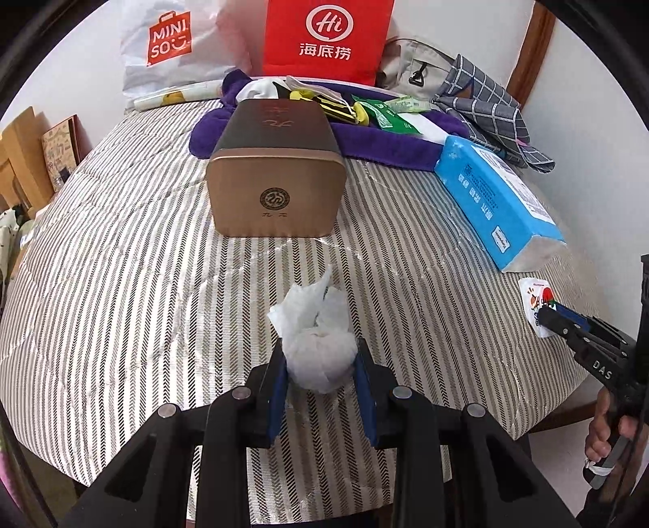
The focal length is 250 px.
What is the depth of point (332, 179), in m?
0.14
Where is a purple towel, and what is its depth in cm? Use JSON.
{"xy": [381, 142], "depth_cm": 22.9}
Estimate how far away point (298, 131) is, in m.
0.14
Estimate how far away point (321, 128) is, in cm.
14.7
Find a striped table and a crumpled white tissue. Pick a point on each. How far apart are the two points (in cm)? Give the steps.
Striped table: pixel (121, 243), depth ≈ 14.8 cm
Crumpled white tissue: pixel (316, 341), depth ≈ 10.2 cm
Gap across the image ≈ 16.4 cm
Depth gap = 14.8 - 10.2 = 4.6 cm
Total distance = √(gap across the image² + depth gap²) = √(16.4² + 4.6²) = 17.0 cm
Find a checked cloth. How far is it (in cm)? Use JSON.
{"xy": [486, 106], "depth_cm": 28.3}
